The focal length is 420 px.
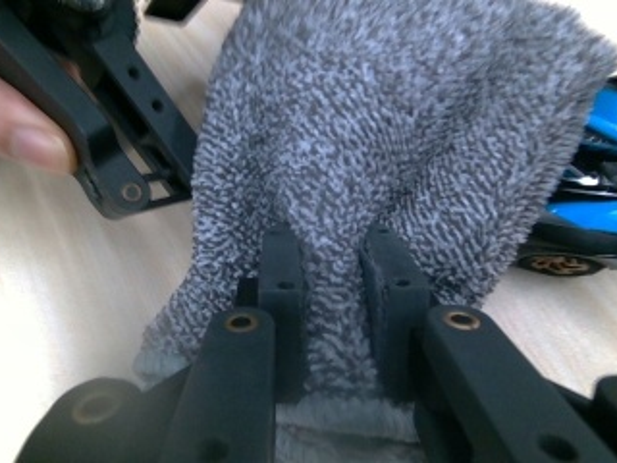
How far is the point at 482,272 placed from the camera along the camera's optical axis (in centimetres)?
9.5

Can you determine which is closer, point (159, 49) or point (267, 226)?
point (267, 226)

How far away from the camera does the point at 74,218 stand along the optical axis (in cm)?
16.6

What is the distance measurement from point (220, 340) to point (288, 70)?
6.5cm

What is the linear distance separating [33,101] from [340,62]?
3.12 inches

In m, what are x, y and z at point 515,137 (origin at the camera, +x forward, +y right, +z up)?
(0.095, 0.046, 0.021)

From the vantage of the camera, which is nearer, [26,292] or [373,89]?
[373,89]

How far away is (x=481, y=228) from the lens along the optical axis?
0.094 m

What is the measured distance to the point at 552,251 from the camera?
0.444 ft

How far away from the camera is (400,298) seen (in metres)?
0.075

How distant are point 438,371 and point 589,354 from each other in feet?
0.363

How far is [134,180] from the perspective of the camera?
109 millimetres

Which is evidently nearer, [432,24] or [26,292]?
[432,24]

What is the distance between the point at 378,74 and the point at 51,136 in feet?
0.283

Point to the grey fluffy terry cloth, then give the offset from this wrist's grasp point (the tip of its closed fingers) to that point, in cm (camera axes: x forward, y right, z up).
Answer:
(382,124), offset (-0.5, 1.5, 3.4)

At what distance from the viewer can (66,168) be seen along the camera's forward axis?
106 mm

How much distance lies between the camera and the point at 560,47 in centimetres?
9.7

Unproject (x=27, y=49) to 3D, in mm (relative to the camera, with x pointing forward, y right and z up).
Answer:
(92, -64, 42)
